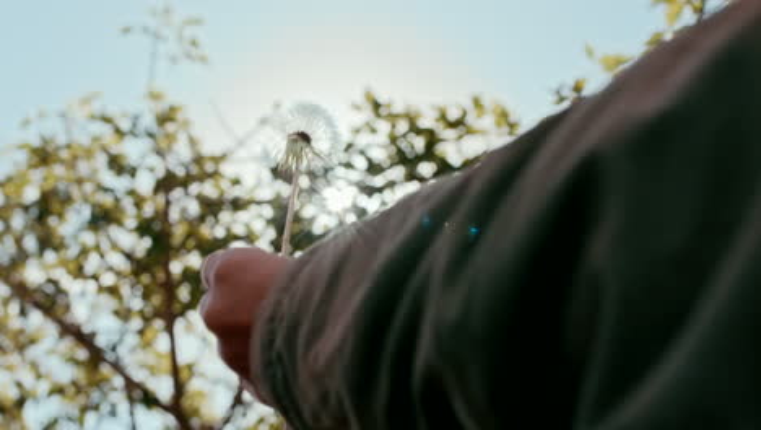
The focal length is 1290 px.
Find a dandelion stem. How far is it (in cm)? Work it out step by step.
Position in the image: (290, 215)
Edges: (283, 254), (296, 170)
Size in pixels = sqrt((296 - 283)^2 + (254 - 170)^2) = 85 px
Physical size ≈ 5.2 cm
Depth = focal length * physical size / size in pixels = 1290 * 5.2 / 85 = 78.9 cm
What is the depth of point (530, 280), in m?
0.474
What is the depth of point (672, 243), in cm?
45.9
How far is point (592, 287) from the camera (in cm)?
46.7
